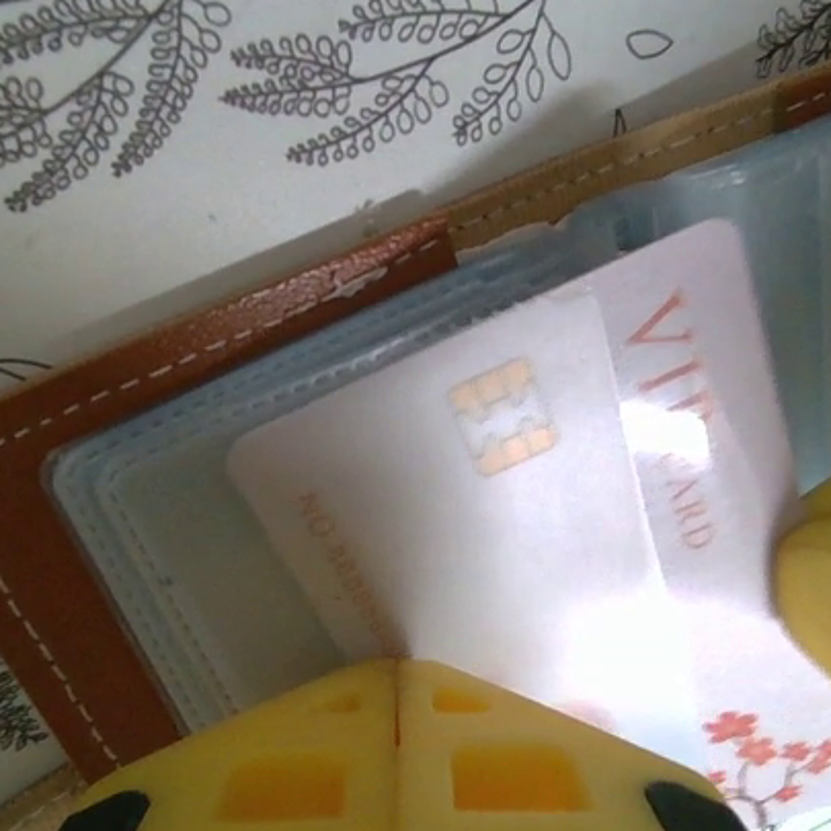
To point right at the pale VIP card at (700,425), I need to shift 3 cm to the right and 3 cm up.
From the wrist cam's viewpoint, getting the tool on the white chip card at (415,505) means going up.
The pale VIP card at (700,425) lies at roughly 9 cm from the camera.
